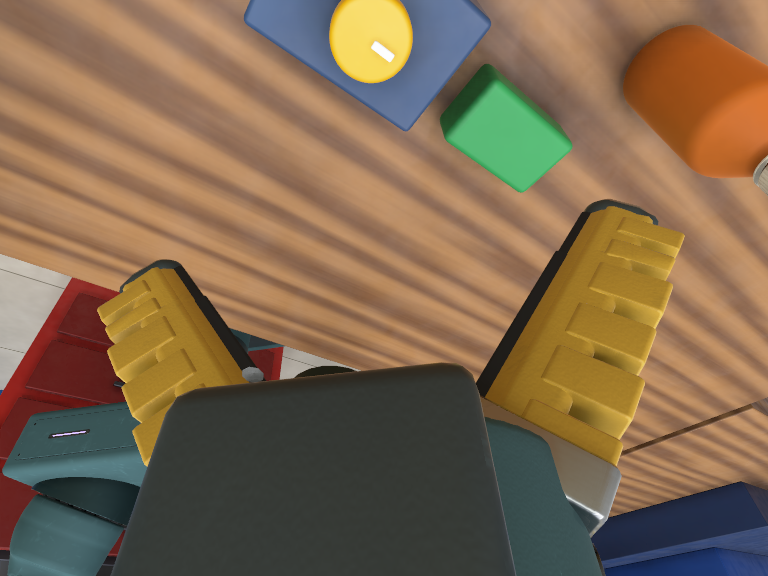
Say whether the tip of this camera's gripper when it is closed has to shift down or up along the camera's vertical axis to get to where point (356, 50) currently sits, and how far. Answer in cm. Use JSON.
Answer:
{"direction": "up", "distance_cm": 13.0}

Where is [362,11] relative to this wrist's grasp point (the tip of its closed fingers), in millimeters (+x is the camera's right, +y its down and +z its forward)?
(-11, -144, 98)

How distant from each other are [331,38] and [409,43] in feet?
0.146

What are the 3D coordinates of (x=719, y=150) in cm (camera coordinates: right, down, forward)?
(21.5, -8.8, 27.0)

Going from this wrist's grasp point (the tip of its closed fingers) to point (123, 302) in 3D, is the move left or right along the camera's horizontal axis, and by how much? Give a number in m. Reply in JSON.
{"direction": "left", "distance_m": 0.068}

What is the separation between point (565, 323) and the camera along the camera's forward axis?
8.7 centimetres

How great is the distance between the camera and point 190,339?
0.099 metres

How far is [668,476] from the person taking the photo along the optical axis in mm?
1157

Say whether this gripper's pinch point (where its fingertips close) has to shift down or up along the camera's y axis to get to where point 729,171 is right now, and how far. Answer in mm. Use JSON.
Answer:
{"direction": "up", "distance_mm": 70}

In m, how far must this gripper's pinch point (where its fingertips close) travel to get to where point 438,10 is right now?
0.210

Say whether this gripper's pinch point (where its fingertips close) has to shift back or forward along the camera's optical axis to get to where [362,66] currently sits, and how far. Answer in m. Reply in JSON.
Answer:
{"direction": "forward", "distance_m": 0.119}

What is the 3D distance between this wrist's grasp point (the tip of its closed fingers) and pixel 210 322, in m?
0.051

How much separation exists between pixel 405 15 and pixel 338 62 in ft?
0.148

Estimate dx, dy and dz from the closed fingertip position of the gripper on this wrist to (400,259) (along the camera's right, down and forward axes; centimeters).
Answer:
(2.1, -2.7, 36.8)

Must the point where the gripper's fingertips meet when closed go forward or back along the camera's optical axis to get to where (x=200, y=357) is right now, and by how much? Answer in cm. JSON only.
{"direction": "back", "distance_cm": 3.5}

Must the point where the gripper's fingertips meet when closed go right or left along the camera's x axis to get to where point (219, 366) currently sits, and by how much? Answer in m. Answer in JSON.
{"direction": "left", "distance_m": 0.035}

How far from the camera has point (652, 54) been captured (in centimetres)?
32.2

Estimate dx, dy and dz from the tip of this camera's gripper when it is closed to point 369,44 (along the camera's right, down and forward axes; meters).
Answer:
(-0.007, -0.133, 0.110)

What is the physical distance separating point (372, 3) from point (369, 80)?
0.040 metres

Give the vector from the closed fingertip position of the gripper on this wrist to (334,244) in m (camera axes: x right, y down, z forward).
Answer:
(-0.055, -0.043, 0.345)
